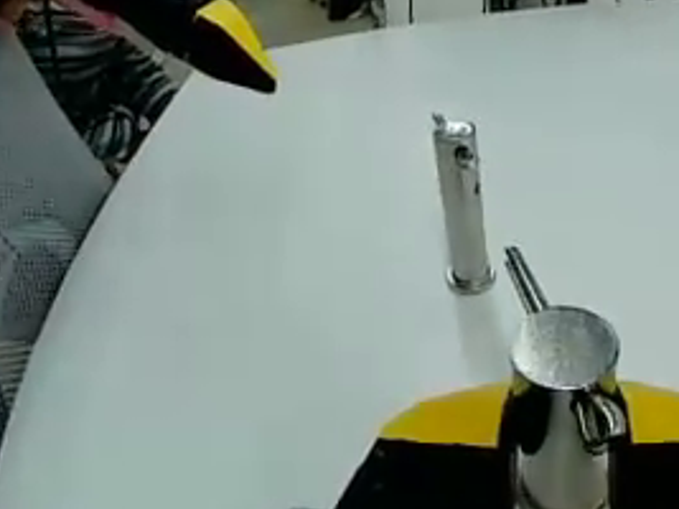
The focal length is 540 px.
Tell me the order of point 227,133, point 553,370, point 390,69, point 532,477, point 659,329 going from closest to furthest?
1. point 553,370
2. point 532,477
3. point 659,329
4. point 227,133
5. point 390,69

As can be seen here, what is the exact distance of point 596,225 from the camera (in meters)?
0.204

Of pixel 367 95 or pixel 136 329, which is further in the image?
pixel 367 95

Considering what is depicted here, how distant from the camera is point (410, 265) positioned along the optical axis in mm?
214

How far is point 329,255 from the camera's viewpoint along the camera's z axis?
23.1cm

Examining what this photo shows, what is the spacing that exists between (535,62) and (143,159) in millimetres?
295

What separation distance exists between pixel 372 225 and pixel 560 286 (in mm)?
90

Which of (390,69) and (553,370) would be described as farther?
(390,69)

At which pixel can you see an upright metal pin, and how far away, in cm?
(560, 380), 8.4 cm

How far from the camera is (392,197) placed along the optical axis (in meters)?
0.256

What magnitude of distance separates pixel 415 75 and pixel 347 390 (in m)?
0.278

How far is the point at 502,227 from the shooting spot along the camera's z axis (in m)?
0.219

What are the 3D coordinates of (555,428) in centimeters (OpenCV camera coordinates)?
(3.7, 3.3, 9.0)

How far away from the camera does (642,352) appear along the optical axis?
0.151 meters

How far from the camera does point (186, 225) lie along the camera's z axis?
27.8 centimetres

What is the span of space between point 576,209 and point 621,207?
21mm

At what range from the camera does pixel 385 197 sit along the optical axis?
25.7cm

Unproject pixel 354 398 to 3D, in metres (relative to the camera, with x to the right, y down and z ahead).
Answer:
(0.003, 0.046, 0.170)
